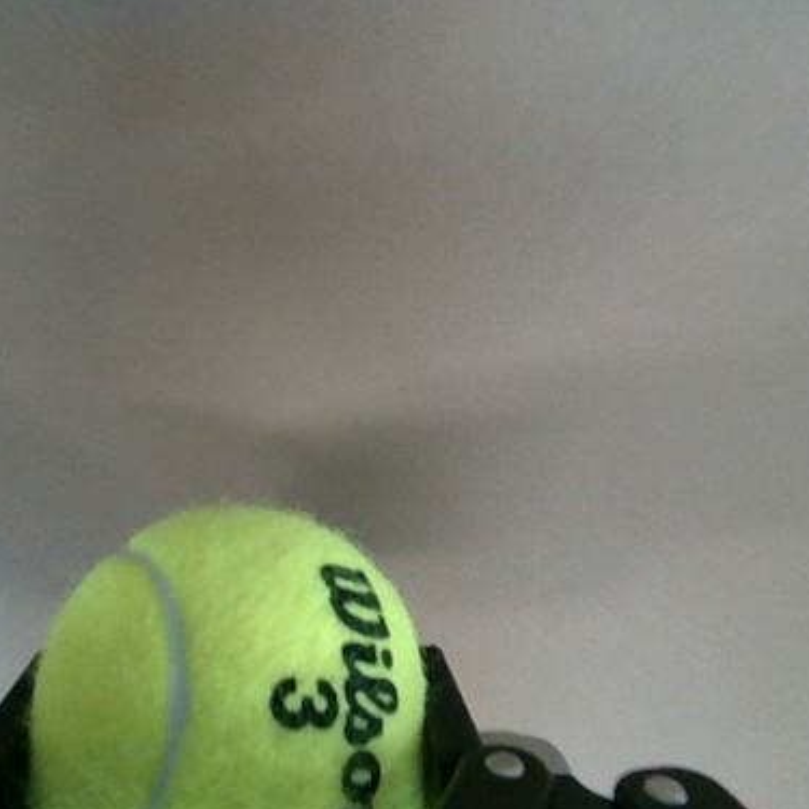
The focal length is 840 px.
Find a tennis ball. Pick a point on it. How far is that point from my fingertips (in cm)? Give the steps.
Where the fingertips would meet: pixel (239, 680), depth ≈ 16.4 cm
Tennis ball: pixel (229, 706), depth ≈ 11.0 cm
Forward = object depth - fingertip depth = 11.0 - 16.4 = -5.4 cm
Right of the fingertips ≈ 0.2 cm
Down from the fingertips ≈ -1.6 cm
Straight-line distance = sqrt(forward^2 + right^2 + down^2) = sqrt((-5.4)^2 + 0.2^2 + (-1.6)^2) = 5.6 cm
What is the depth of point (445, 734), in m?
0.123
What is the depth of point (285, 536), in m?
0.133
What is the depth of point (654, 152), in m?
0.152
